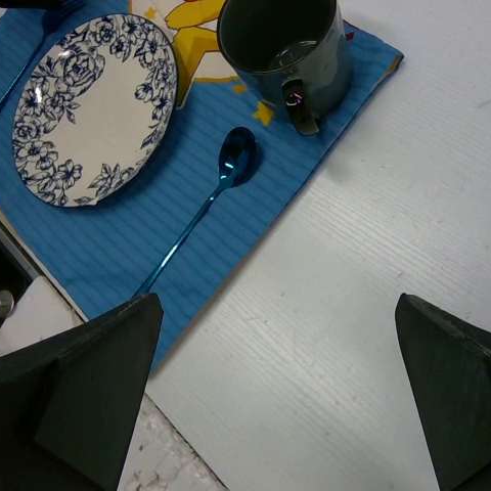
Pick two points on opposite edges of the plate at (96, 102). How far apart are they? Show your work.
Real size ≈ 21.3 cm
Edge pixels: (35, 194), (154, 23)
Size in pixels = sqrt((154 - 35)^2 + (194 - 23)^2) = 208 px
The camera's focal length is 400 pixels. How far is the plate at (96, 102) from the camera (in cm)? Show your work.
Depth = focal length * real size / size in pixels = 400 * 21.3 / 208 = 41.0 cm
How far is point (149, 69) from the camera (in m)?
0.412
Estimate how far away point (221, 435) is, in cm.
32.3
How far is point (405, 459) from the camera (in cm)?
27.7
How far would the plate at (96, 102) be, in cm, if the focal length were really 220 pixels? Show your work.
Depth = focal length * real size / size in pixels = 220 * 21.3 / 208 = 22.5 cm
